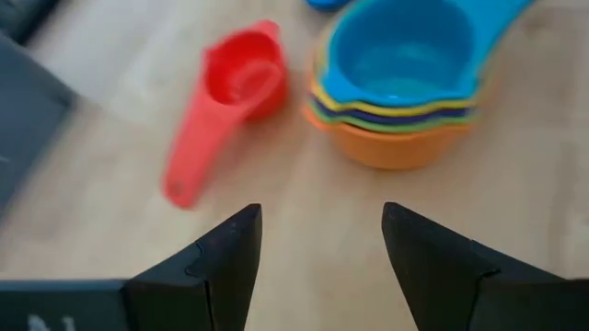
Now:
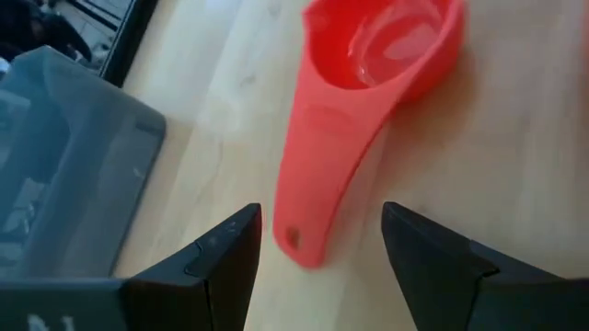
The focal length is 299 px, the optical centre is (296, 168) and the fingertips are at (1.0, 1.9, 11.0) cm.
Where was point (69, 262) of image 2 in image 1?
out of view
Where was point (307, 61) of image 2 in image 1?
[202, 81]
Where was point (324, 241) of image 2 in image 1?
[193, 191]
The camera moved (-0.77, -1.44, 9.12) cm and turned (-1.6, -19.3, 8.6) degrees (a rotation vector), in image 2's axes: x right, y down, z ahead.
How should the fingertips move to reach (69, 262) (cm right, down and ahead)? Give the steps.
Same point in image 1: out of view, so can't triangulate
Depth ≈ 19.2 cm
Right of the camera ≈ -14.8 cm
Down from the camera ≈ 6.1 cm
Offset = (right, down, depth) - fingertips = (-14.8, 6.1, 19.2) - (1.0, 1.9, 11.0) = (-15.8, 4.2, 8.2) cm
Between the fingers? no
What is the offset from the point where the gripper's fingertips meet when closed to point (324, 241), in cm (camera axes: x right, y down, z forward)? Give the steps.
Same point in image 1: (193, 191)
Lens distortion: small
Corrected for the turn = (193, 191) rotated by (1.6, 19.3, -8.6) degrees = (301, 189)
Disparity in y = 189 - 241 = -52 px
Pixels from centre = 189 - 168 = 21 px
Depth = (focal length × move down - pixels from centre × move ahead) / disparity = (299 × (-1.44) - 21 × 9.12) / (-52) = (-430.56 - 191.52) / (-52) = -622.08 / (-52) = 12.0 cm
Right of the camera = (x - centre x) × depth / focal length = (324 - 296) × 12.0 / 299 = 1.1 cm
Down from the camera = (y - centre y) × depth / focal length = (241 - 168) × 12.0 / 299 = 2.9 cm
Offset = (right, down, depth) - fingertips = (1.1, 2.9, 12.0) - (1.0, 1.9, 11.0) = (0.1, 1.0, 1.0) cm
Between the fingers? maybe
